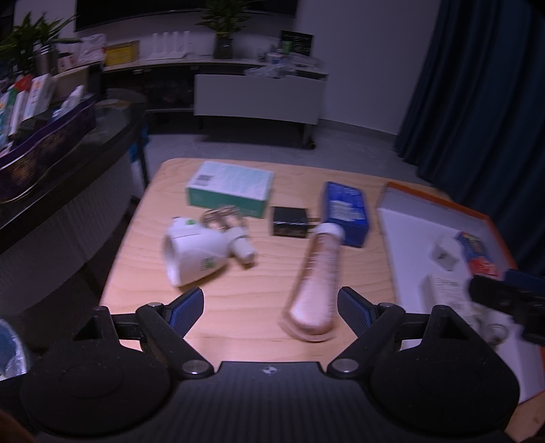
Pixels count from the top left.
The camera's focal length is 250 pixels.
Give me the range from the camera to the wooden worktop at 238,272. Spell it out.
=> twenty-five centimetres
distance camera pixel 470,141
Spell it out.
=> ninety-six centimetres
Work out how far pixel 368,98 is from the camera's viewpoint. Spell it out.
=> one hundred forty-six centimetres
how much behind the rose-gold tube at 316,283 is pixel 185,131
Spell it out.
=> one hundred nine centimetres
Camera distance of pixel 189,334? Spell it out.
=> twenty centimetres
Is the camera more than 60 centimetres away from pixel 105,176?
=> no
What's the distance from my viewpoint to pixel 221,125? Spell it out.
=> one hundred forty-two centimetres
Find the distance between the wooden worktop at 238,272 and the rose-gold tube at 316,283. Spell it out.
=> eight centimetres
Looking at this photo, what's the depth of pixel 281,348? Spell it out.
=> twenty centimetres
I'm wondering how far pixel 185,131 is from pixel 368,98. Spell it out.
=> one hundred twenty-one centimetres
